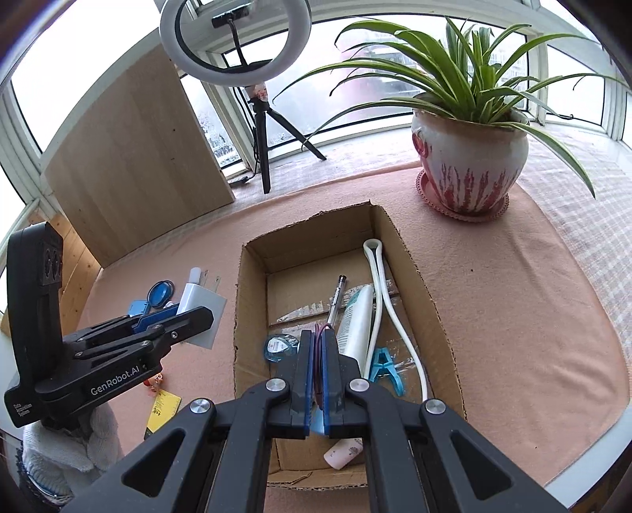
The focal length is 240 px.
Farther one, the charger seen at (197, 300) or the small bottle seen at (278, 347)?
small bottle
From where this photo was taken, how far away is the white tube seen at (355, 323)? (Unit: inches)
8.1
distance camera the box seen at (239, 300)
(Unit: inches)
9.3
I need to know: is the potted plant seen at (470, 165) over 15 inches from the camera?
no
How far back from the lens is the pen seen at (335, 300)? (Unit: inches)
10.3
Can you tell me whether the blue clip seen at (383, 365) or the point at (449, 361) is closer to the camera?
point at (449, 361)
